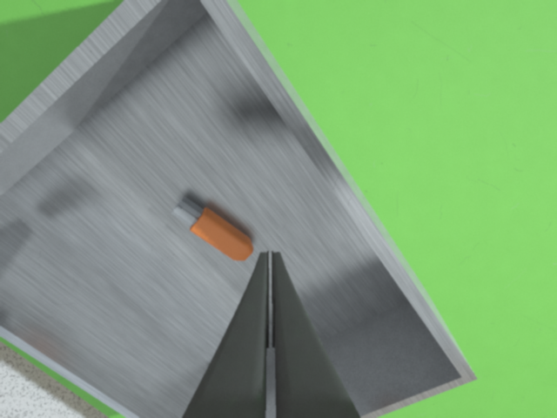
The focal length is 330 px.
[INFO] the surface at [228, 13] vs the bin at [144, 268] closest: the surface at [228, 13]
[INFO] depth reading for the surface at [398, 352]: 21.9 cm
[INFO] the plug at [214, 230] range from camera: 20.4 cm
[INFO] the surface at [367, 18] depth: 16.5 cm
